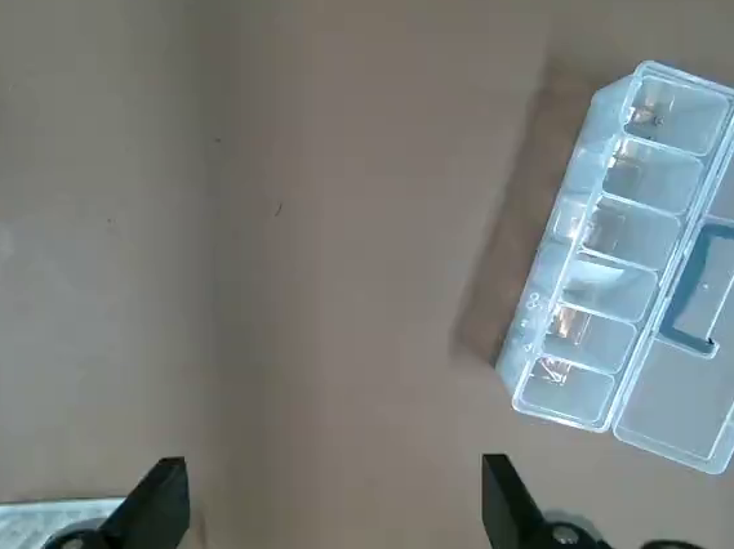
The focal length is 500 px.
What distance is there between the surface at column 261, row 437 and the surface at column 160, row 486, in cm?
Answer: 52.5 cm
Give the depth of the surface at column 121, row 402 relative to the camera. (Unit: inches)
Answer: 23.9 in
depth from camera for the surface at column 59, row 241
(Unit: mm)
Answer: 570 mm
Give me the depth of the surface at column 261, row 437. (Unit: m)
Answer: 0.617 m
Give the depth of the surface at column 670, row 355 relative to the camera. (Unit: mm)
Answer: 537 mm
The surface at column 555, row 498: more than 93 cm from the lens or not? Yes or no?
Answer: no
